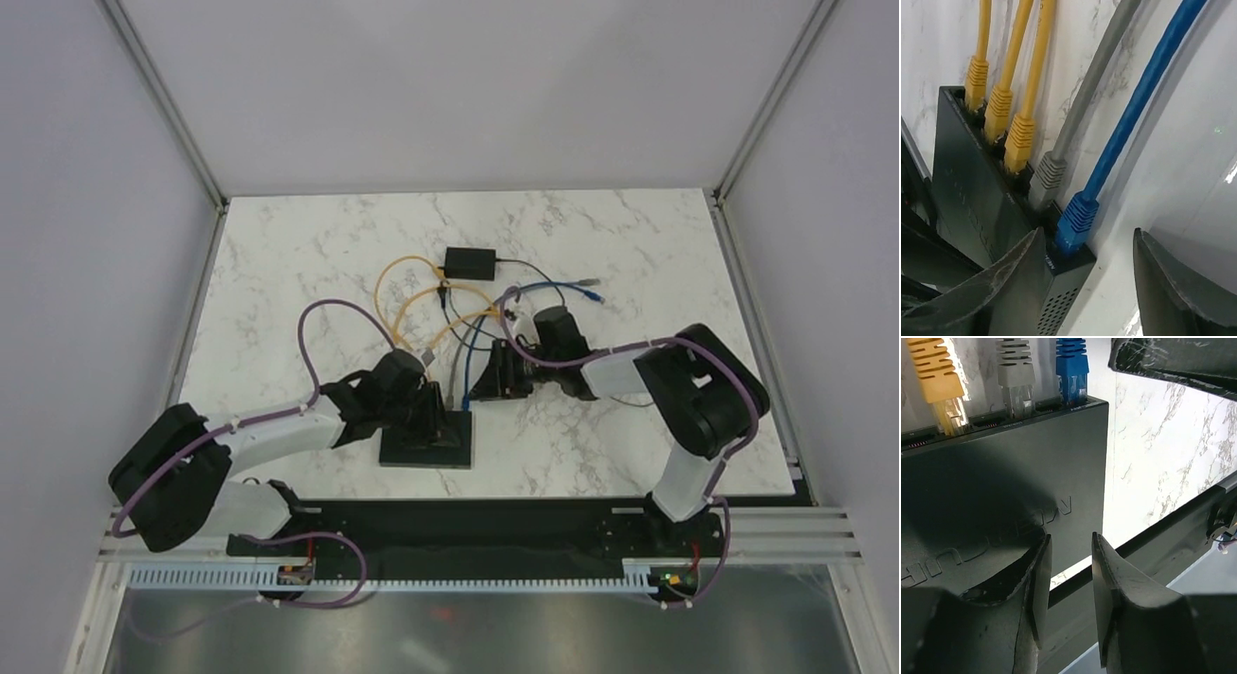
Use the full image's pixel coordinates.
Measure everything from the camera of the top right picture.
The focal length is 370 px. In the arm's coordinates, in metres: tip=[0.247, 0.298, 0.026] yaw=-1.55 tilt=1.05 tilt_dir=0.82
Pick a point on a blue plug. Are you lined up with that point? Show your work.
Blue plug: pixel (1076, 223)
Where the gripper would land if it went straight down: (1123, 230)
Gap right in the picture ≈ -0.014 m
Gap up in the picture ≈ 0.003 m
Picture right, in the arm's axes = (cos(yaw), sin(yaw)) = (cos(-1.55), sin(-1.55)) = (0.021, -1.000)
Picture up, in the arm's axes = (-sin(yaw), cos(yaw)) = (1.000, 0.021)
Move = gap right · picture right + gap up · picture up = -0.014 · (0.021, -1.000) + 0.003 · (1.000, 0.021) = (0.003, 0.014) m
Goal = tip + move = (0.247, 0.298) + (0.003, 0.014) = (0.250, 0.312) m
Distance to move = √(0.003² + 0.014²) = 0.014 m
Lined up (within 0.02 m)? 0.014 < 0.02, so yes
